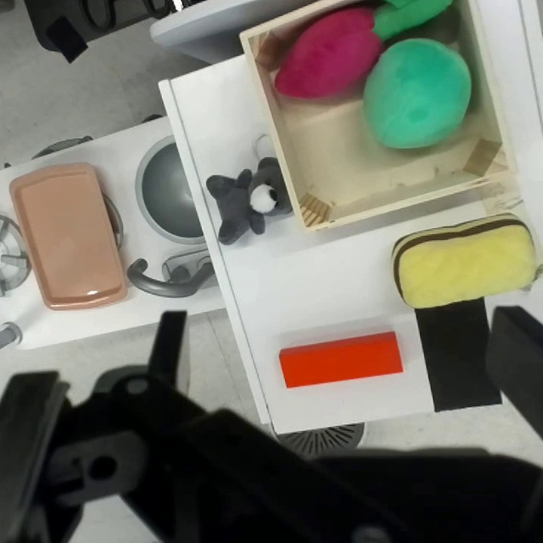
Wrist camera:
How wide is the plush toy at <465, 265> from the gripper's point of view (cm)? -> 5.0 cm.
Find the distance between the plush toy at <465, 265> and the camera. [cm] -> 35.5 cm.
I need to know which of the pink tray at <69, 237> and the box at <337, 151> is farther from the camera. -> The pink tray.
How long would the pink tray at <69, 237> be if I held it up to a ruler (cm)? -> 23.1 cm.
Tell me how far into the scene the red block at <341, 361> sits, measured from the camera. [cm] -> 42.8 cm.
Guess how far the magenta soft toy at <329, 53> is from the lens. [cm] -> 33.5 cm.
